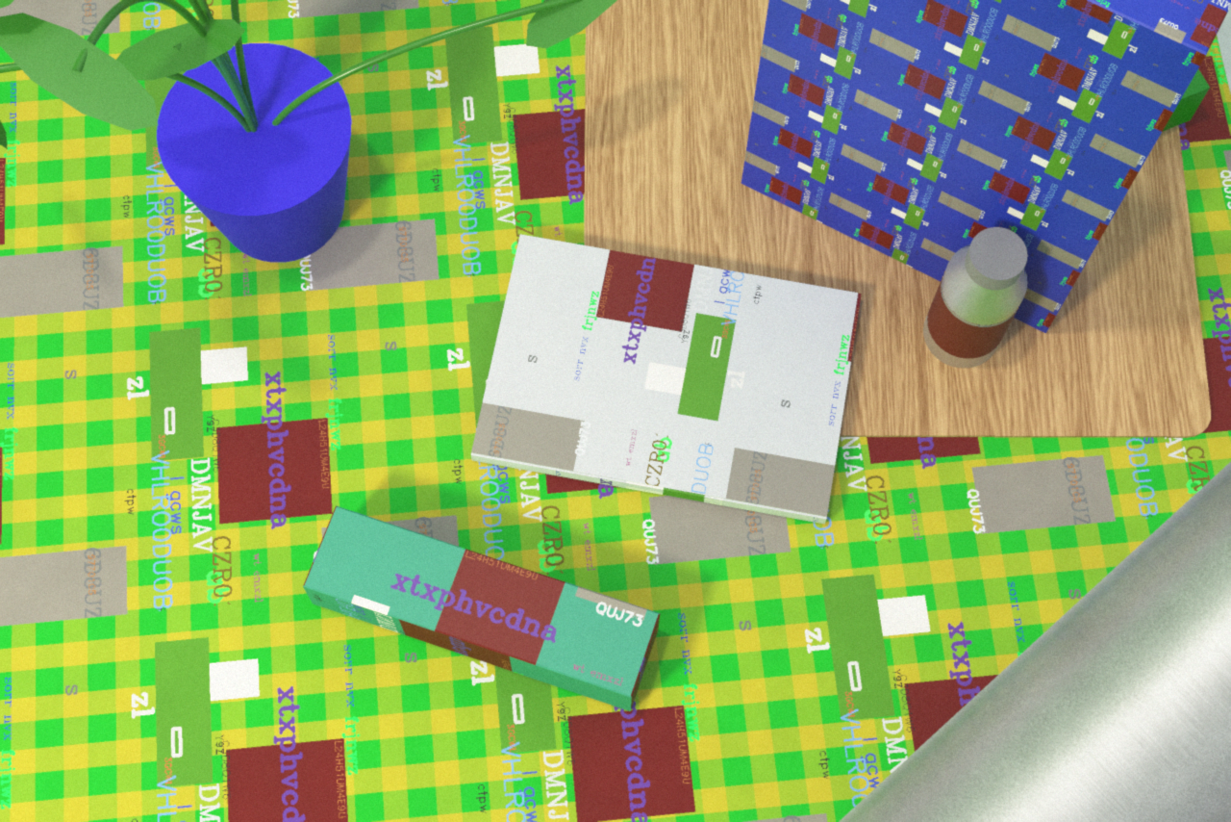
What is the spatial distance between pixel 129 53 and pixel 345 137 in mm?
136

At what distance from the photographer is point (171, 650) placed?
1.029 metres

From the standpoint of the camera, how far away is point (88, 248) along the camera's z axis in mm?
1109

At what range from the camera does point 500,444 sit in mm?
1057

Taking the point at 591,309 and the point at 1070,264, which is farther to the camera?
the point at 591,309

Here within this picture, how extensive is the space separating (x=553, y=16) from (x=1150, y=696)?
0.600m

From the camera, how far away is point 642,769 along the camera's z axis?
1.009 metres

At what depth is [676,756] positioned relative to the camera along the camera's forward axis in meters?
1.011

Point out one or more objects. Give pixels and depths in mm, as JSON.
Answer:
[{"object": "box", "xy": [483, 607], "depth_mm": 999}]

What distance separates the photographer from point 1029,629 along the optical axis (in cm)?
103.6

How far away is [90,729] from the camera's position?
101.4 centimetres

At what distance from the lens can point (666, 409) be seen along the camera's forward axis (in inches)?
41.90

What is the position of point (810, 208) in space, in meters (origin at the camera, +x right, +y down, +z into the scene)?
(0.112, -0.117, 1.106)

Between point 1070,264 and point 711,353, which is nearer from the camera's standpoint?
point 1070,264

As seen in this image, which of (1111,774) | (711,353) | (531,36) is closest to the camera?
(1111,774)

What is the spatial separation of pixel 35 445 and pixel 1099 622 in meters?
0.711

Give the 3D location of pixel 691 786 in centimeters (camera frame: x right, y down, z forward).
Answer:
(4.0, 19.7, 100.6)

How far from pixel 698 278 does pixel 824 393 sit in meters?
0.098
